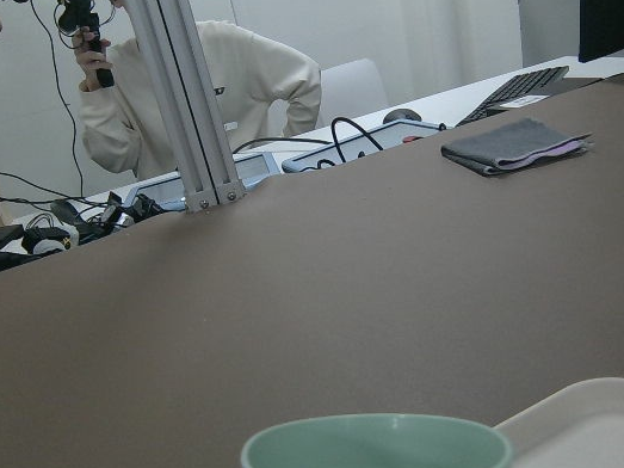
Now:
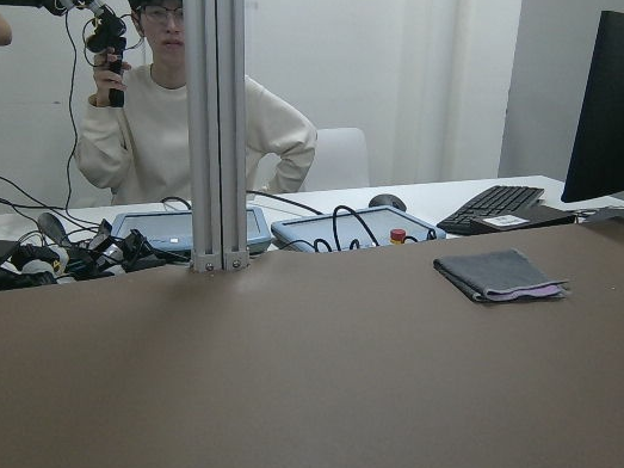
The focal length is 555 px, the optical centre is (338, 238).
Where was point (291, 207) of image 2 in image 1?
[303, 144]
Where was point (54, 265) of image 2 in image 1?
[64, 242]
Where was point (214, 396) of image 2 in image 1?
[206, 318]
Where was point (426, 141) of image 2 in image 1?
[441, 55]
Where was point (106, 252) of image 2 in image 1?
[118, 222]
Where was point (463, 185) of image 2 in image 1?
[481, 84]
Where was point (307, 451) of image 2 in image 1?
[302, 349]
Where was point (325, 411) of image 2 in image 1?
[322, 308]
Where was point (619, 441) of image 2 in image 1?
out of view
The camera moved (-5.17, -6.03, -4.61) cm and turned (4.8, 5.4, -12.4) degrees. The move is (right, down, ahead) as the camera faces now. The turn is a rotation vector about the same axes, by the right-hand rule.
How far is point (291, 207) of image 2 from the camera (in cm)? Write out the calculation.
Match in image 1: (303, 144)
Lens distortion: small
Without the rotation = (303, 144) rotated by (-4.8, -5.4, 12.4) degrees = (267, 179)
Shift in y = 179 - 207 = -28 px
Pixels from centre = 179 - 238 = -59 px
Depth = (focal length · move down - pixels from centre · move ahead) / shift = (555 · (-6.03) - (-59) · (-4.61)) / (-28) = (-3346.65 - 271.99) / (-28) = -3618.64 / (-28) = 129.2 cm
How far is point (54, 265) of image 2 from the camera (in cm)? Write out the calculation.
Match in image 1: (64, 242)
Lens distortion: small
Without the rotation = (64, 242) rotated by (-4.8, -5.4, 12.4) degrees = (-3, 222)
Shift in x = -3 - 54 = -57 px
Pixels from centre = -3 - 338 = -341 px
Depth = (focal length · move right - pixels from centre · move ahead) / shift = (555 · (-5.17) - (-341) · (-4.61)) / (-57) = (-2869.35 - 1572.01) / (-57) = -4441.36 / (-57) = 77.9 cm
